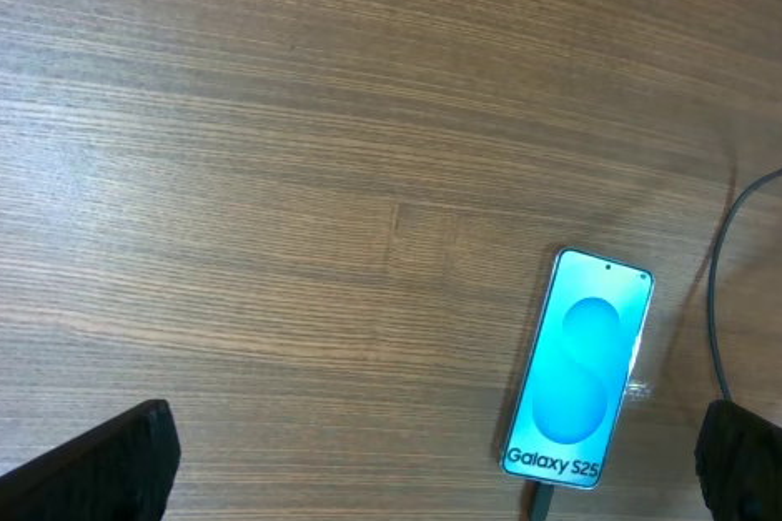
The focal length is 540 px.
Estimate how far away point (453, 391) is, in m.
0.331
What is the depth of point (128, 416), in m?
0.083
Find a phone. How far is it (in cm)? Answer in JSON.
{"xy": [596, 305], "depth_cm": 34.1}
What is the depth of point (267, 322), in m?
0.304
